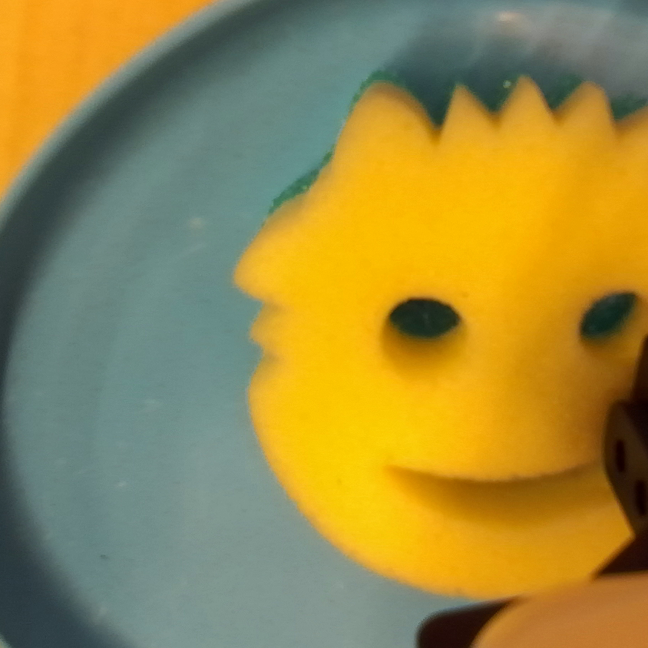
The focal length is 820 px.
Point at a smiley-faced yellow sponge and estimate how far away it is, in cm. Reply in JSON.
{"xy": [464, 385], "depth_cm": 14.8}
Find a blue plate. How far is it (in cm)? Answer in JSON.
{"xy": [111, 415], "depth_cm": 19.3}
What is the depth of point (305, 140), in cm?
16.5
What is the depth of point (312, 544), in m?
0.232
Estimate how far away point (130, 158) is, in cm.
15.8
